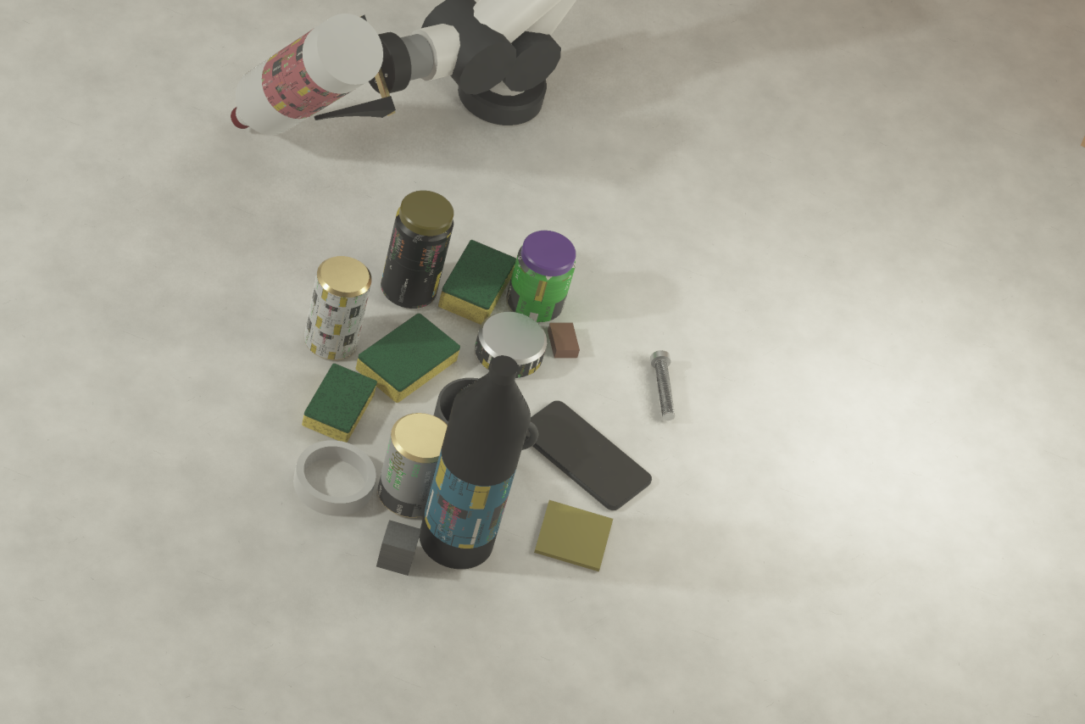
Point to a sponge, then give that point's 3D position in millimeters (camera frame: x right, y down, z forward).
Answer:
(339, 403), at (-241, 49, 3750)

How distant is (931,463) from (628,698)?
1.846 feet

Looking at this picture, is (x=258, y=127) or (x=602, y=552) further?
(x=258, y=127)

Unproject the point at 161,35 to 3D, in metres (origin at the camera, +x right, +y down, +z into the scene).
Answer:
(-0.498, -0.427, 4.138)

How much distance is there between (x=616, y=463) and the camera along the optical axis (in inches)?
149.38

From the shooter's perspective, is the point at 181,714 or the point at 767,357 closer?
the point at 181,714

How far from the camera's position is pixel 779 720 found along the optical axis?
3.60m

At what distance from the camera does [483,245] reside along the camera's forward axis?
395.0cm

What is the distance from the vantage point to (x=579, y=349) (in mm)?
3894

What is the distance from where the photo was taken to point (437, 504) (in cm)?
359.5

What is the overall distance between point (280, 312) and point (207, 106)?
35.7 cm

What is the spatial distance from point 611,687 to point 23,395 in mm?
769

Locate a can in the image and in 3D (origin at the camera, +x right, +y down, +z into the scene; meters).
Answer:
(511, 341), at (-0.038, -0.025, 3.855)

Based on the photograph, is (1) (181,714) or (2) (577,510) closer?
(1) (181,714)

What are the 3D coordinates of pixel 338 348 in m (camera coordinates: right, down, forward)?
(-0.245, -0.017, 3.806)

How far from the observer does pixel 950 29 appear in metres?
4.45

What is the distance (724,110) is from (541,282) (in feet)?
1.68

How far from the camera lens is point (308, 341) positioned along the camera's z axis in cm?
382.0

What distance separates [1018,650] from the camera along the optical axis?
3734 mm
